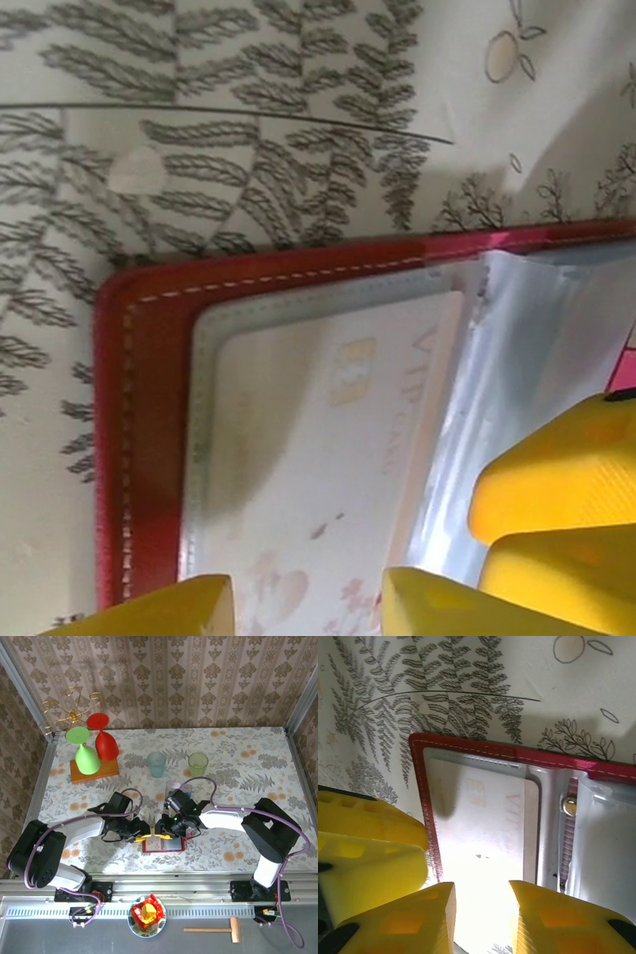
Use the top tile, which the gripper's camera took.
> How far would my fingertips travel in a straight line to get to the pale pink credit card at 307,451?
Roughly 2.4 centimetres
